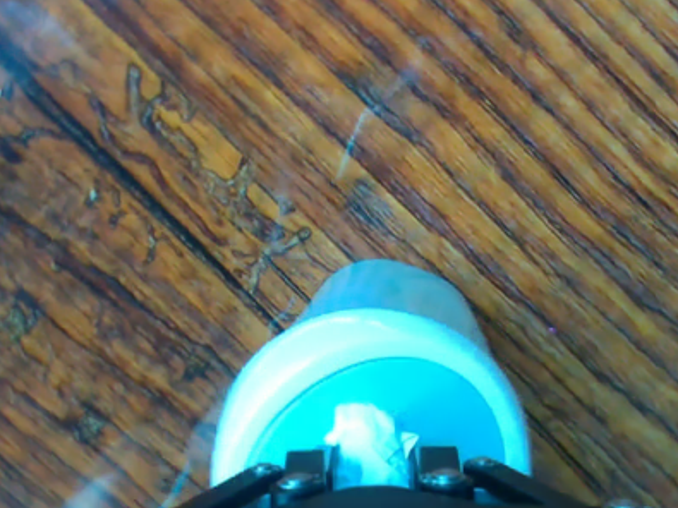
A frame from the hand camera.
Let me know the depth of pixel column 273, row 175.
About 16.7in

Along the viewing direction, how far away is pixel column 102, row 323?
About 18.1in

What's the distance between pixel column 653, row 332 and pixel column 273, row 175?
About 8.8in

